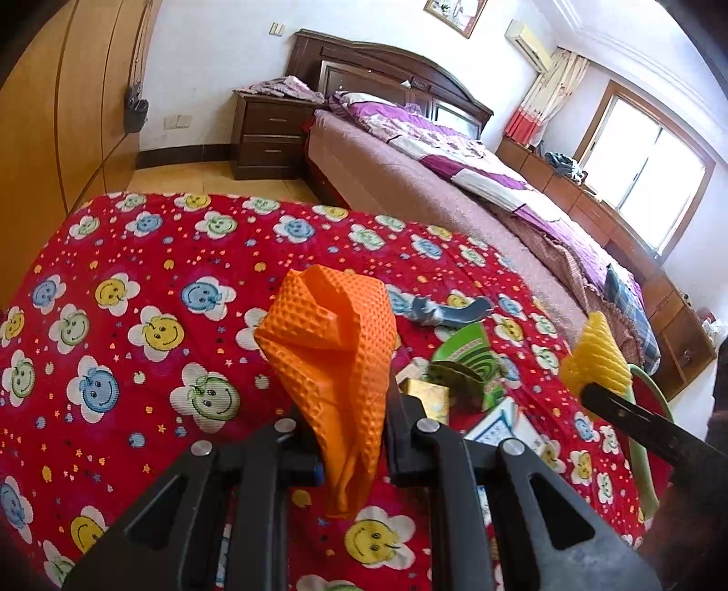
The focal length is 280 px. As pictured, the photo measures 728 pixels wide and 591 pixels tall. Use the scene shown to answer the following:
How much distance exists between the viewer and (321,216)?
279 millimetres

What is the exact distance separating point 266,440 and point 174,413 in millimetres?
82

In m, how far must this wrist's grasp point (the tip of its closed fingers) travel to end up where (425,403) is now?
0.05

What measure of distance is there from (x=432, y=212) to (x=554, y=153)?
107.10 inches

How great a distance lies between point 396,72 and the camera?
1.55 metres

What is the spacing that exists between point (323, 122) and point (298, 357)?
155.7cm

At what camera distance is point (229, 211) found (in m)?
0.24

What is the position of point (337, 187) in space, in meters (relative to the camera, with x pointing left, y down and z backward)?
(0.110, -0.539, -1.246)

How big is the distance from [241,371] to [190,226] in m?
0.15

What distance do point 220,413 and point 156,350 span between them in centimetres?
5.6

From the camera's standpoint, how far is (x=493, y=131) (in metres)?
2.49

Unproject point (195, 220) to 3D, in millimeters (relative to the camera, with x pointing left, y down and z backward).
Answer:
(151, -73, -216)

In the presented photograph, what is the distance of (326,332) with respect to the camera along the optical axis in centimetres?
8.1

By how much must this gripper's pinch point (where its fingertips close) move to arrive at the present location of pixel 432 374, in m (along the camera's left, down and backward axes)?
(-0.050, 0.016, -0.055)

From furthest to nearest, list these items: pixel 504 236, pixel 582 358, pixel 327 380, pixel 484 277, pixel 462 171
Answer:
pixel 462 171, pixel 504 236, pixel 484 277, pixel 582 358, pixel 327 380

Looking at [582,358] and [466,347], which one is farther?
[466,347]

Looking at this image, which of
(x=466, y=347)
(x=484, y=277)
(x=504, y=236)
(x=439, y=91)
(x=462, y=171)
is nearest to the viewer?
(x=466, y=347)

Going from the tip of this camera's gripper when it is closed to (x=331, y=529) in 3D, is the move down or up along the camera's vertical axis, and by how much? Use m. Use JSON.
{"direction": "down", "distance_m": 0.073}

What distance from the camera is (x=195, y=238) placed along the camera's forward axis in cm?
20.1

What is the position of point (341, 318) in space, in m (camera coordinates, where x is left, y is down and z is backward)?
(0.006, 0.005, -0.083)

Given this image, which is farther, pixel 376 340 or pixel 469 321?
pixel 469 321

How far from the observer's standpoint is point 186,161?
4.556 ft

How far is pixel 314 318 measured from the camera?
0.08 m

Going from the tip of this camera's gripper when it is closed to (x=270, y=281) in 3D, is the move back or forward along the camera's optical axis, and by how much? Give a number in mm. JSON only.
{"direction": "forward", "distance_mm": 66}

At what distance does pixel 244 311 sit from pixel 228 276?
35 millimetres

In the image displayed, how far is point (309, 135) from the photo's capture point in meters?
1.38
